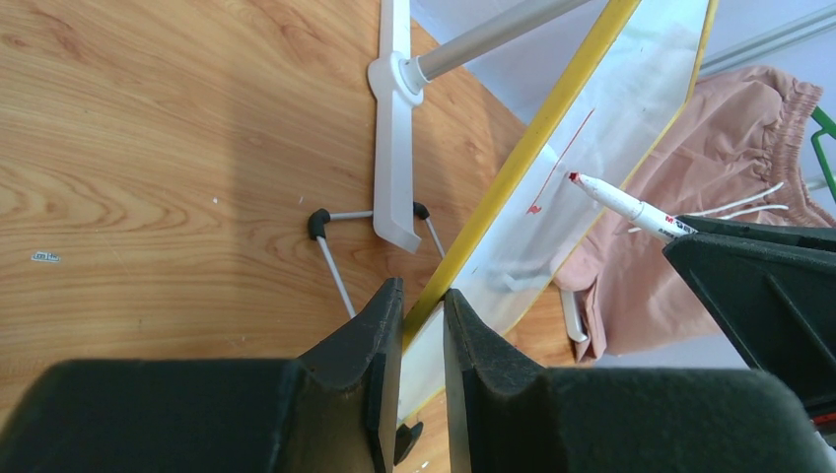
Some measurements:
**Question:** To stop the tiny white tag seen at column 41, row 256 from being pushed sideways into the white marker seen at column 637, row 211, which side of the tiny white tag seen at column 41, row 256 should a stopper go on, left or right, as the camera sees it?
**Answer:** Right

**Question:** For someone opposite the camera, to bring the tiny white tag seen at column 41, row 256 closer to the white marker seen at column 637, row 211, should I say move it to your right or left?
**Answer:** Left

